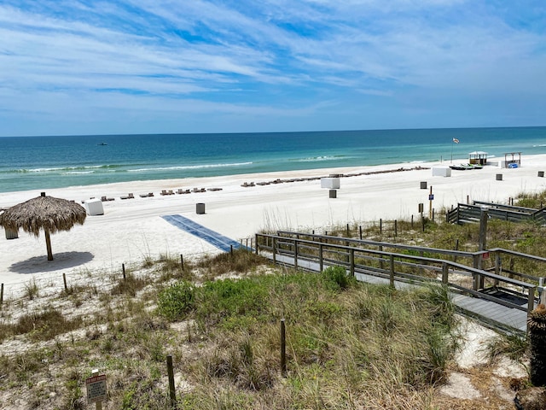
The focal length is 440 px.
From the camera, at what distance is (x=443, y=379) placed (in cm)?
531

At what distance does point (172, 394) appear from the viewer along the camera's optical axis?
5.50m

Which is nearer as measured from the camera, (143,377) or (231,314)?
(143,377)

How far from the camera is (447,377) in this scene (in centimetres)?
537

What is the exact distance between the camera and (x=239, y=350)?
6461 millimetres

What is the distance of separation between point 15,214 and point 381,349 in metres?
13.8

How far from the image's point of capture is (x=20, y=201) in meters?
34.6

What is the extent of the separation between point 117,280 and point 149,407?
303 inches

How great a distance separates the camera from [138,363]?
6.69 m

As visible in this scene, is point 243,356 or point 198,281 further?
point 198,281

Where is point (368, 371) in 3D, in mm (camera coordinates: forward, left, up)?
(5492, -1200, -2075)

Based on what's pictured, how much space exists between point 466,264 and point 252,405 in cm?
838

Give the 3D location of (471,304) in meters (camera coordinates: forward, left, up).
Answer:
(7.19, -3.25, -1.63)

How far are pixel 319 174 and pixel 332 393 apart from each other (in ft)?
163

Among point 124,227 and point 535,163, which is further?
point 535,163

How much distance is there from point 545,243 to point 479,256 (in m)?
6.19

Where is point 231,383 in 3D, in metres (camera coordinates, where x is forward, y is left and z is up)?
(5.88, 0.55, -2.38)

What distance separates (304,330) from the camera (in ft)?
22.6

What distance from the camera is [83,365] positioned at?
682cm

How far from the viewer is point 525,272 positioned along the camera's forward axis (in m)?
9.77

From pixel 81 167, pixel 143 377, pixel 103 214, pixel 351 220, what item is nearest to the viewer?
pixel 143 377

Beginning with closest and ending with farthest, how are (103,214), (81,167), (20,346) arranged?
(20,346) → (103,214) → (81,167)

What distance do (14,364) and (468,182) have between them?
36.4m
